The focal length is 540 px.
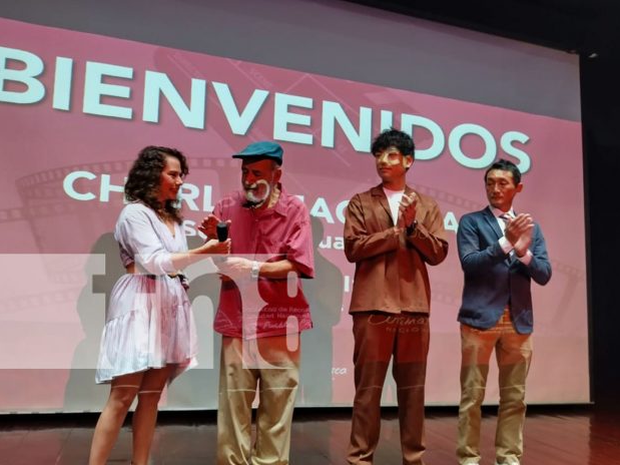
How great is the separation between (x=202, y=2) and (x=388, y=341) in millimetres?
2614

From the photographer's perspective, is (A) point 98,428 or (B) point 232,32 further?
(B) point 232,32

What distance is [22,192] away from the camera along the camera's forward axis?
311 centimetres

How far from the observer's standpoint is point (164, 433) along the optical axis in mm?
3053

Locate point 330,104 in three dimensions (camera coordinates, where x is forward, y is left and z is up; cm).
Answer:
(378, -14, 89)

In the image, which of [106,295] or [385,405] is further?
[385,405]

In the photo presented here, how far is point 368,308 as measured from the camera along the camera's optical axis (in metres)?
2.27

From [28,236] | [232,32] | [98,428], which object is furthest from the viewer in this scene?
[232,32]

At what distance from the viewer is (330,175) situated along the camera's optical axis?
12.2 feet

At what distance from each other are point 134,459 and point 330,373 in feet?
5.80

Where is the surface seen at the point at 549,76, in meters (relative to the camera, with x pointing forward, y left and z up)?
(4.50, -1.98, 1.29)

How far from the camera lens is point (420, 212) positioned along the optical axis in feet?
7.88

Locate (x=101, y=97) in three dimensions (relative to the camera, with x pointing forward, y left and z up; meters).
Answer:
(3.28, 1.28, 0.83)

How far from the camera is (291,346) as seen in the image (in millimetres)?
2079

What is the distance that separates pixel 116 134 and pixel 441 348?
2634 millimetres

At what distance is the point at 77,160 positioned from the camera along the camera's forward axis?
3211mm

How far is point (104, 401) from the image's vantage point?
3.16 metres

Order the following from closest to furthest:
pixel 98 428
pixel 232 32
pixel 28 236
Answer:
pixel 98 428 → pixel 28 236 → pixel 232 32

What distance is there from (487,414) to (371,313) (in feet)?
7.21

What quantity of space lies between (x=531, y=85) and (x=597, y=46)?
98 cm

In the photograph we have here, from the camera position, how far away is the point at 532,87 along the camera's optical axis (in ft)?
14.6

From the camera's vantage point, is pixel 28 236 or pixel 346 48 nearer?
pixel 28 236

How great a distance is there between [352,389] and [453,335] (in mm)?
860
